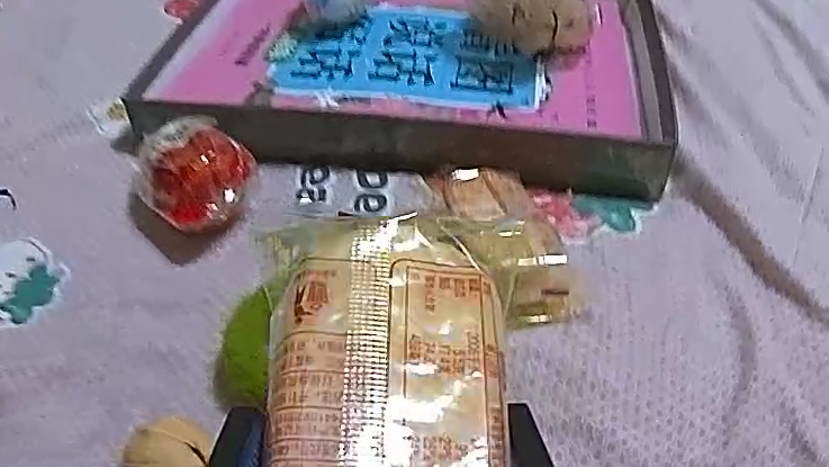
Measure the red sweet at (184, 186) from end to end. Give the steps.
Physical size ≈ 4.9 cm
Edge pixels: (161, 216), (226, 133)
Size in pixels = √((226 − 161)² + (216 − 133)²) = 105 px
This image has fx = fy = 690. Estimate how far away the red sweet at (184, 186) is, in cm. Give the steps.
Depth = focal length × physical size ÷ size in pixels = 690 × 4.9 ÷ 105 = 32.2 cm
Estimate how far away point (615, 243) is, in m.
0.31
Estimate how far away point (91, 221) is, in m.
0.34
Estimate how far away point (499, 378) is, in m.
0.11
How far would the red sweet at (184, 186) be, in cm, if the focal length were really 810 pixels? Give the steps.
Depth = focal length × physical size ÷ size in pixels = 810 × 4.9 ÷ 105 = 37.8 cm
